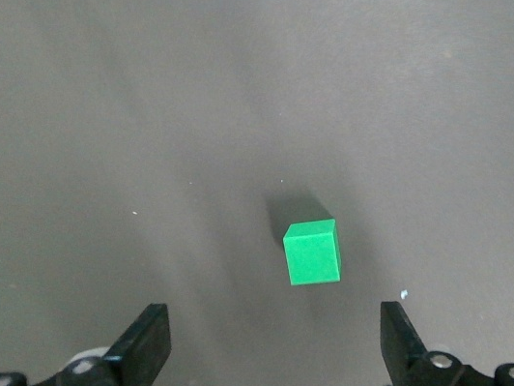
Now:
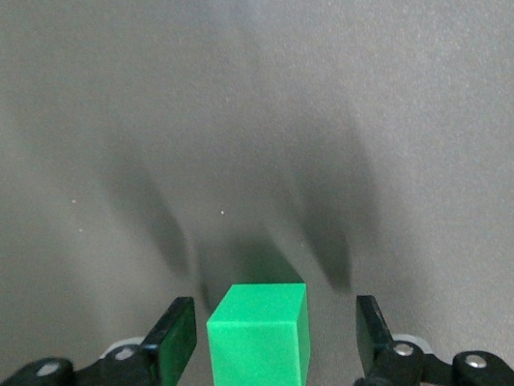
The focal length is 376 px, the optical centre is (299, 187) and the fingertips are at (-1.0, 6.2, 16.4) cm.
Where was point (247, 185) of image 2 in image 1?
[295, 163]
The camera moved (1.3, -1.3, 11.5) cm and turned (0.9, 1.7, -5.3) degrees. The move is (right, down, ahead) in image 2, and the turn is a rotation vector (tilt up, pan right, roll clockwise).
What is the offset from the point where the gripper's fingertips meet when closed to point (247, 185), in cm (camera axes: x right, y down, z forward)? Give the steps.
Same point in image 1: (295, 163)
Lens distortion: small
With the camera's turn undone = (295, 163) rotated by (-0.9, -1.7, 5.3) degrees = (286, 168)
Disparity in x = 286 - 247 = 39 px
Pixels from centre = 286 - 299 = -13 px
Depth = (focal length × move right - pixels from centre × move ahead) / disparity = (376 × 1.3 - (-13) × 11.5) / 39 = (488.8 - (-149.5)) / 39 = 638.3 / 39 = 16.4 cm
Right of the camera = (x - centre x) × depth / focal length = (247 - 299) × 16.4 / 376 = -2.3 cm
Down from the camera = (y - centre y) × depth / focal length = (185 - 187) × 16.4 / 376 = -0.1 cm
Offset = (right, down, depth) - fingertips = (-2.3, -0.1, 16.4) - (-1.0, 6.2, 16.4) = (-1.3, -6.3, 0.0) cm
Is that point where the fingertips would close? no
